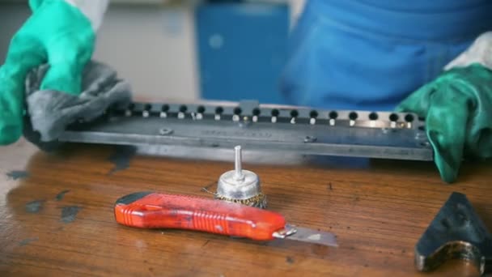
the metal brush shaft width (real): 0.6 centimetres
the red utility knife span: 18.4 centimetres
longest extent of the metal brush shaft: 3.0 centimetres
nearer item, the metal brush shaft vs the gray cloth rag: The metal brush shaft
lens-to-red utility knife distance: 66.9 centimetres
